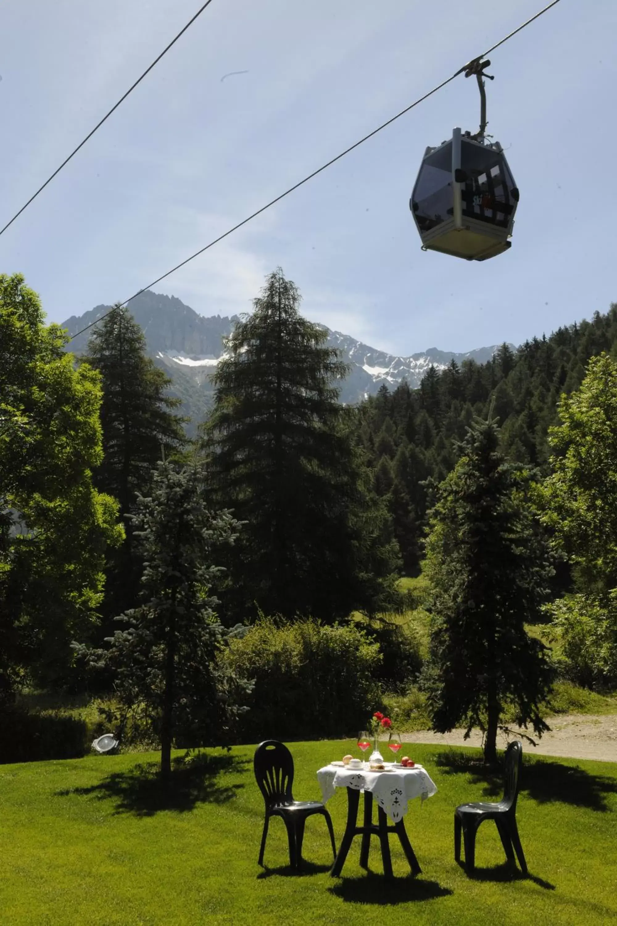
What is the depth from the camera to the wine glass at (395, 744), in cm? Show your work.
Opposite edges: (400, 735), (394, 761)
Real size parallel to the image plane ≈ 30.4 cm
Apparent size = √((400 − 394)² + (761 − 735)²) = 27 px
Focal length ≈ 740 px
Depth = focal length × real size / apparent size = 740 × 30.4 / 27 = 833.2 cm
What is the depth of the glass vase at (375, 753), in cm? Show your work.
Opposite edges: (373, 739), (381, 766)
Real size parallel to the image plane ≈ 30.4 cm
Apparent size = √((381 − 373)² + (766 − 739)²) = 28 px
Depth = focal length × real size / apparent size = 740 × 30.4 / 28 = 803.4 cm
